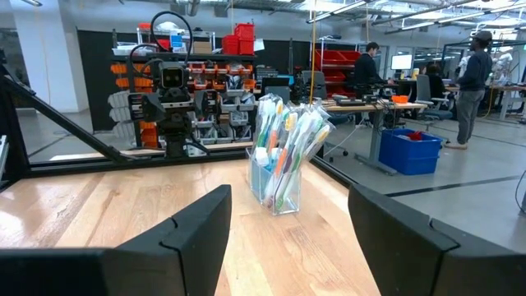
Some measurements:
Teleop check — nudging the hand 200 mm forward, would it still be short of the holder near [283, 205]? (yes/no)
Yes
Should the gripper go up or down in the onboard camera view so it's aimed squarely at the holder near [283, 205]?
Down
